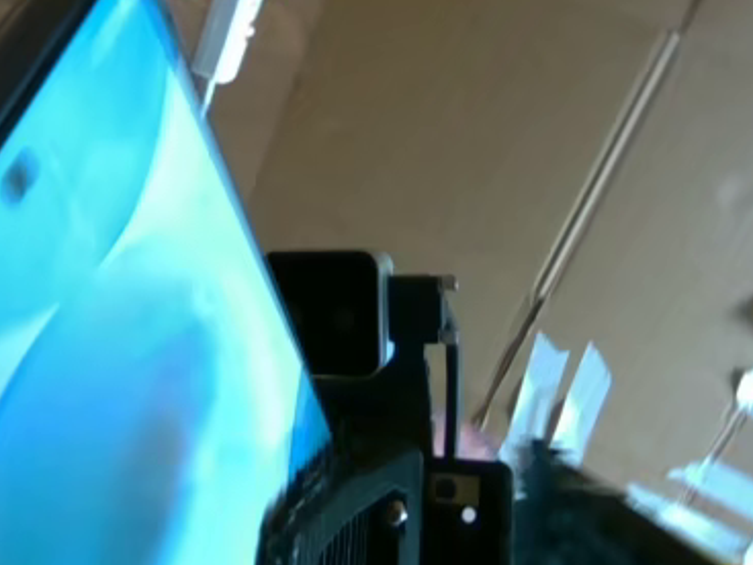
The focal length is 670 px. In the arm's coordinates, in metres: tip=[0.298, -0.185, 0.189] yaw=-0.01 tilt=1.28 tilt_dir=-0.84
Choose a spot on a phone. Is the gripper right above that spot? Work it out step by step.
Phone: at (54, 334)
Going straight down, the gripper lands at: (212, 445)
Gap right in the picture ≈ 0.004 m
Gap up in the picture ≈ 0.036 m
Picture right, in the arm's axes = (cos(yaw), sin(yaw)) = (cos(-0.01), sin(-0.01)) = (1.000, -0.010)
Picture up, in the arm's axes = (-sin(yaw), cos(yaw)) = (0.010, 1.000)
Move = gap right × picture right + gap up × picture up = 0.004 × (1.000, -0.010) + 0.036 × (0.010, 1.000) = (0.004, 0.036) m
New position = tip + move = (0.298, -0.185) + (0.004, 0.036) = (0.302, -0.149) m
Distance to move = √(0.004² + 0.036²) = 0.036 m
Lined up (within 0.02 m)? 0.036 ≥ 0.02, so no
